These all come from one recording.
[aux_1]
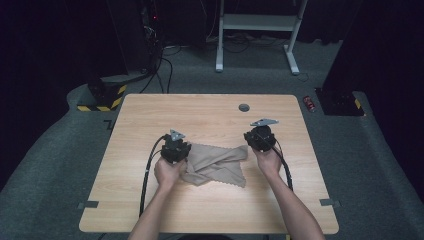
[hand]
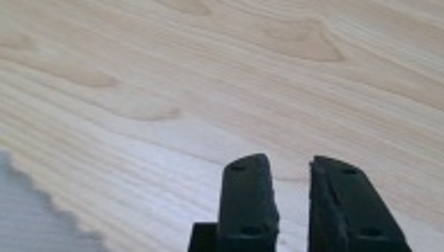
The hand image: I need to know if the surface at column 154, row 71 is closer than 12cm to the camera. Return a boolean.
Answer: false
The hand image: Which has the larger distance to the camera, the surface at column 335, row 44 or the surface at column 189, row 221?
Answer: the surface at column 335, row 44
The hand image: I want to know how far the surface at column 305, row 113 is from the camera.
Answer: 20.6cm
